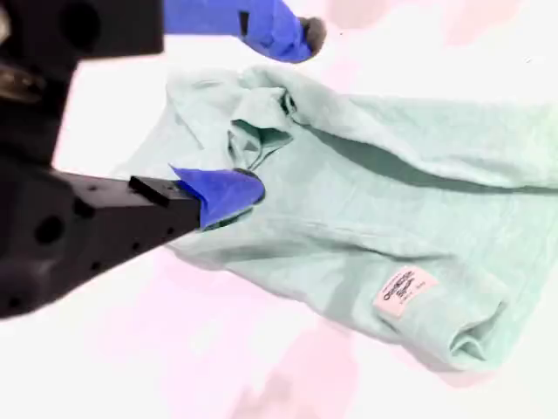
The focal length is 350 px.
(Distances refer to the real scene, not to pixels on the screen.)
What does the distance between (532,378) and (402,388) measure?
4.8cm

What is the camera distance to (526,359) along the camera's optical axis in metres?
0.125

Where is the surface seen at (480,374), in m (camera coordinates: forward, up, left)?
(0.131, -0.062, -0.077)

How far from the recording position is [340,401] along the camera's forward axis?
0.161 metres

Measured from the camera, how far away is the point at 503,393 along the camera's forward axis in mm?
127

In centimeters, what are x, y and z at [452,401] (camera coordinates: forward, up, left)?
(13.5, -7.4, -6.8)

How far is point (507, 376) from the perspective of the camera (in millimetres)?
127

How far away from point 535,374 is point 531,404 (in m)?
0.011

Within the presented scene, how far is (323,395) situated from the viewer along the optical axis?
16.6 centimetres

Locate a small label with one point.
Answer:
(404,291)

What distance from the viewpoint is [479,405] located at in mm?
130

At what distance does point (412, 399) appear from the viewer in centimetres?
14.4

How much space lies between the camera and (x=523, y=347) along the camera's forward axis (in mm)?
126
